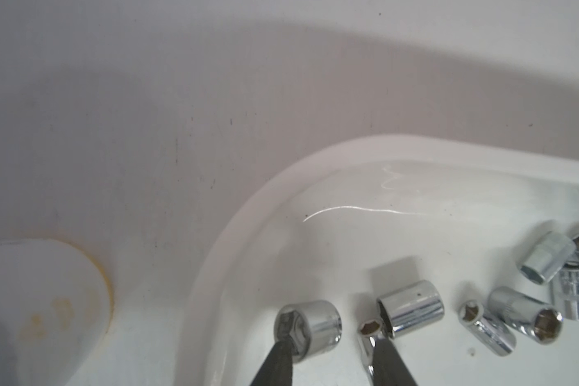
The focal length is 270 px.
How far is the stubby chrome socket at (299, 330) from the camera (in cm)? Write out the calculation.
Physical span ≈ 2.8 cm
Edges: (275, 340), (339, 316)
Span in pixels = sqrt((339 - 275)^2 + (340 - 316)^2) = 68 px
Distance = focal length * physical span / span in pixels = 270 * 2.8 / 68 = 11.1 cm
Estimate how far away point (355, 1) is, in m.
0.138
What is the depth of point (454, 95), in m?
0.146
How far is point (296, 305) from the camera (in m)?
0.124
